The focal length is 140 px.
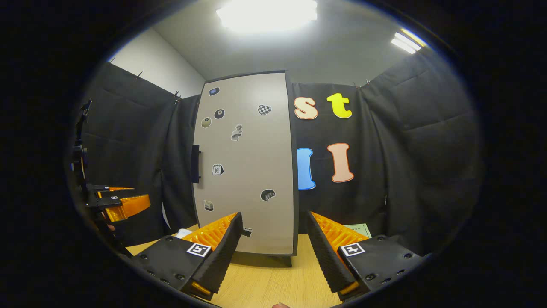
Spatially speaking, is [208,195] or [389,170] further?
[389,170]

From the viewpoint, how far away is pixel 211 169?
32.9 centimetres

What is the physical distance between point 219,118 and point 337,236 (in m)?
0.383

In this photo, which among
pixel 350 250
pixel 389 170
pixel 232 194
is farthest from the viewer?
pixel 389 170

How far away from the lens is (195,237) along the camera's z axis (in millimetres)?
78

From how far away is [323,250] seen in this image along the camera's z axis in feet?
0.249

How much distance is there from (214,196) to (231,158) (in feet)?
0.404

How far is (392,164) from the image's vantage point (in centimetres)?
61.4

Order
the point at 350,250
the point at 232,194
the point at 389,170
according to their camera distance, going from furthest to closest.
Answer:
the point at 389,170, the point at 232,194, the point at 350,250

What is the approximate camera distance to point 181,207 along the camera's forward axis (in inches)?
29.85

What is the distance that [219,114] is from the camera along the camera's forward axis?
346 mm

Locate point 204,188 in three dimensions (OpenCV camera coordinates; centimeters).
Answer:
(-19.0, 9.7, 32.6)

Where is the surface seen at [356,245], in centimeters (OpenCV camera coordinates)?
(5.5, 6.7, 6.0)

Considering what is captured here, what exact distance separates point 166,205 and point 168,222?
0.176 meters

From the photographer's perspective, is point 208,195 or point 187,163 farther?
point 187,163

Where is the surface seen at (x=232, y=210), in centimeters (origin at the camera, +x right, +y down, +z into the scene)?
(-10.5, 15.2, 30.9)

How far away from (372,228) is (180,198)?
1340mm

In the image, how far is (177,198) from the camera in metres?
0.763

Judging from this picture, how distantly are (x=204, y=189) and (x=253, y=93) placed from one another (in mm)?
331

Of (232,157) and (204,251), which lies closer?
(204,251)

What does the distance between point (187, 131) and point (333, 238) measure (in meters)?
0.938

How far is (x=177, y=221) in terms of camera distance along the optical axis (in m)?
0.734

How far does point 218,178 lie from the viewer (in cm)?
32.4
